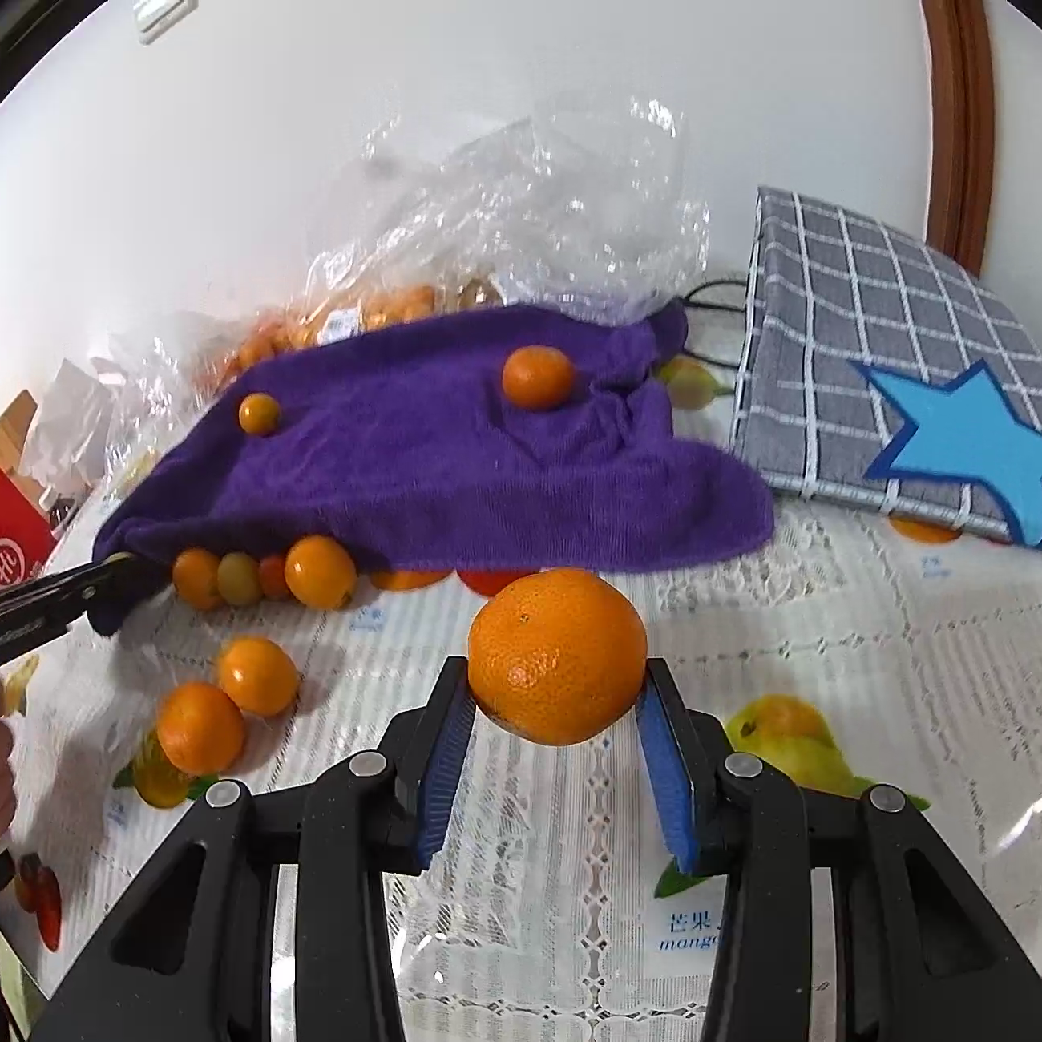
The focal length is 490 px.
**Suppose a depth sensor read the large orange mandarin at (x=556, y=645) as exactly as far away as the blue star, and the reading for the blue star was accurate. Was the reading for the large orange mandarin at (x=556, y=645) too high or too low?
A: too low B: too high**
B: too high

**Cutting the print down the middle and keeping only the right piece, would you still have most of the blue star?
A: yes B: no**
A: yes

**Would denying that the blue star is to the left of the large orange mandarin at (x=556, y=645) be a mistake?
A: no B: yes**
A: no

**In a camera coordinate system whose z axis points into the scene, would the blue star sit at a lower z than the large orange mandarin at (x=556, y=645)?
A: no B: yes**
A: no

